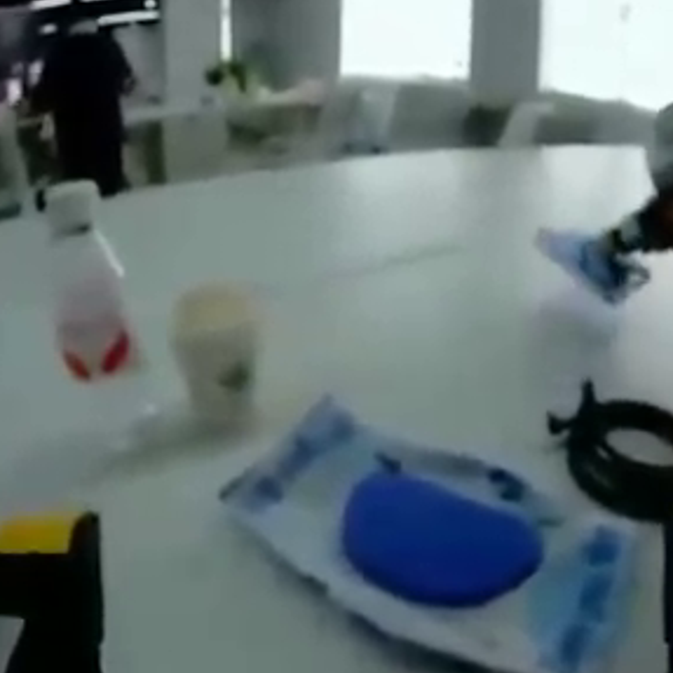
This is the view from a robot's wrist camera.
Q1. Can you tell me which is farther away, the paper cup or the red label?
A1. paper cup

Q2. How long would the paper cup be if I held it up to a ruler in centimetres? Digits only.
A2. 9.6

